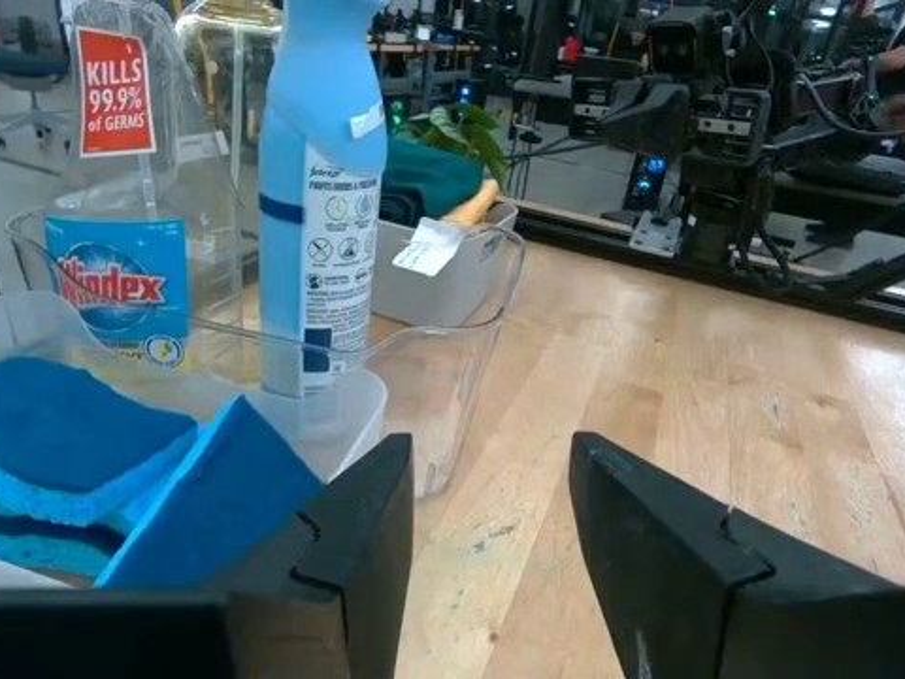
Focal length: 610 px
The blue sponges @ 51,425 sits 19.5 centimetres from the gripper's fingertips.
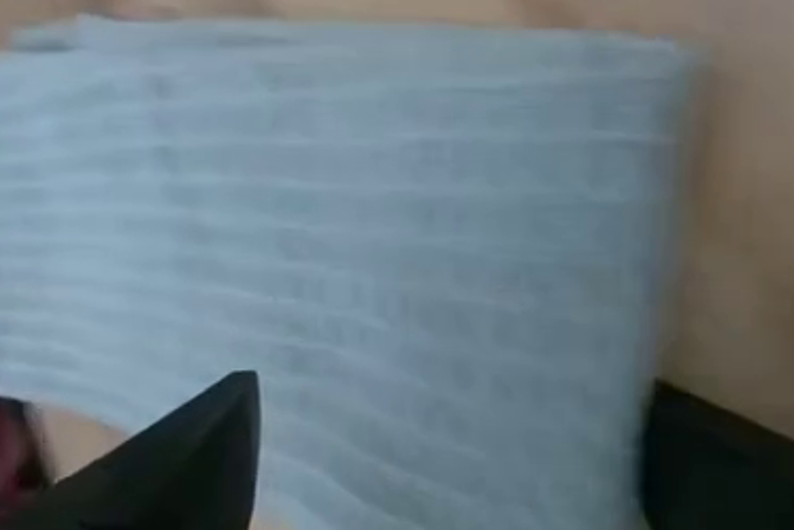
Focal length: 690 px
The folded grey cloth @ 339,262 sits 3.8 centimetres from the gripper's fingertips.
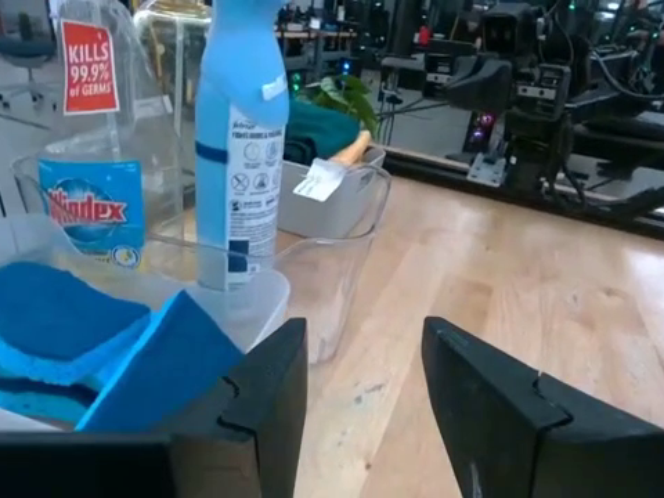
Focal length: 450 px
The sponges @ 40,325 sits 18.8 centimetres from the gripper's fingertips.
